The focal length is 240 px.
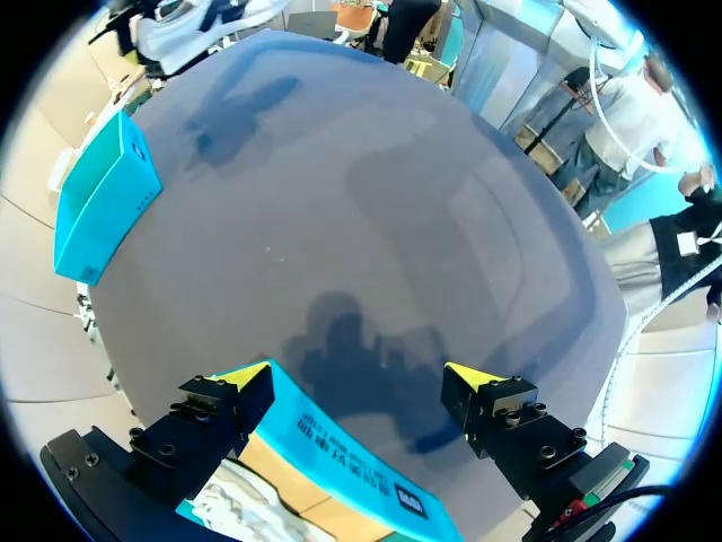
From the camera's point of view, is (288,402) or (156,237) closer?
(288,402)

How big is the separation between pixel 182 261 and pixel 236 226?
0.377 ft

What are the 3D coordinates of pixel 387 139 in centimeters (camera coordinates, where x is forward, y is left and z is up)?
(37.8, -5.1, 24.7)

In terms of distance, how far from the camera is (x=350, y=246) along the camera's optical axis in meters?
0.329

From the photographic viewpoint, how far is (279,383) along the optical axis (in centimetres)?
24.7

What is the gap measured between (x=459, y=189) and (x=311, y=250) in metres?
0.264

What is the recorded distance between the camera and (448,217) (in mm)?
347

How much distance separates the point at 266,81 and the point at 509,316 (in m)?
0.737

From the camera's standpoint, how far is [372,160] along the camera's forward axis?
36.5 cm

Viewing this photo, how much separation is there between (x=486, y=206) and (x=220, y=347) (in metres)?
0.478

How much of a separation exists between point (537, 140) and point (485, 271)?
119.6 cm

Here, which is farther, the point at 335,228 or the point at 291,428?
the point at 335,228

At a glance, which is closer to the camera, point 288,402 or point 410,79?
point 288,402

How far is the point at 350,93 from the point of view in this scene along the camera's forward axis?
41.0 centimetres

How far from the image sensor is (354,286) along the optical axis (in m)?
0.317

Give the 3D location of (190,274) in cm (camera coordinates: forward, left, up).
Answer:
(31.0, 26.8, 0.2)

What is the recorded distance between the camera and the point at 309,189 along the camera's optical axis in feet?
1.143

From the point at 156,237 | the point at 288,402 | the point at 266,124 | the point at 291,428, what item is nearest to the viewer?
the point at 291,428

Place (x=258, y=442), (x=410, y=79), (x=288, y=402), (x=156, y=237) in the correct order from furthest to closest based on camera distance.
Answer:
(x=410, y=79)
(x=156, y=237)
(x=258, y=442)
(x=288, y=402)

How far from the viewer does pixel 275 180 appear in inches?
13.80

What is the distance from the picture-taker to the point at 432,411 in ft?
0.927

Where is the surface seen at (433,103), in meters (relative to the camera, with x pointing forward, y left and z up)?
(0.414, -0.168, 0.389)

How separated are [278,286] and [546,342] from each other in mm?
449
